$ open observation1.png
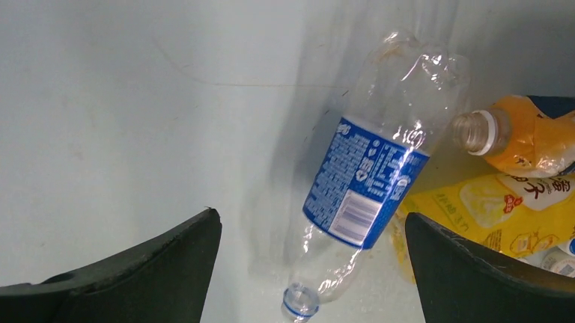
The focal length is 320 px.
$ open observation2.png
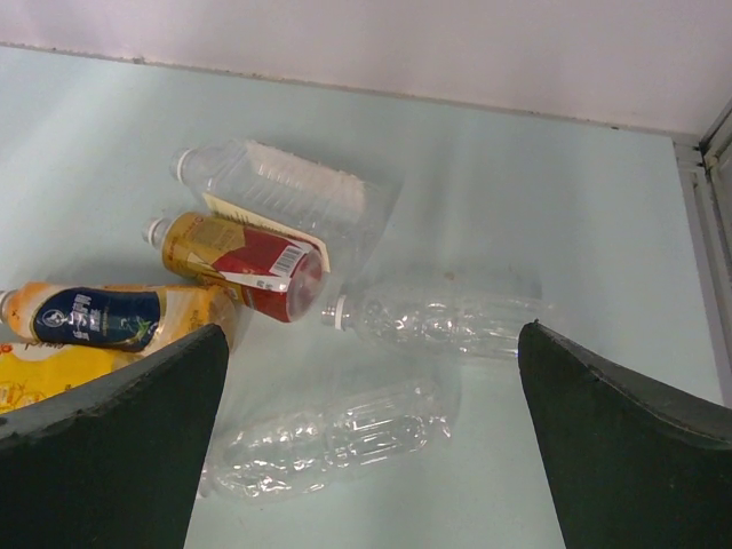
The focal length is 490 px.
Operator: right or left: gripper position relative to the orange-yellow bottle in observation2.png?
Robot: right
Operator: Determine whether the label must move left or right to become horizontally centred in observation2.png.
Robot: right
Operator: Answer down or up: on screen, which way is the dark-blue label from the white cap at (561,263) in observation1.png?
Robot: up
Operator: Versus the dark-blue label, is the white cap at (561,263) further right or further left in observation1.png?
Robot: right
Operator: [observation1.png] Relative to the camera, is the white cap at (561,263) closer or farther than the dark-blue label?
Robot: farther
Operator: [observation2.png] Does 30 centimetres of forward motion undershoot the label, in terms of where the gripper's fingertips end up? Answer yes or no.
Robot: No.
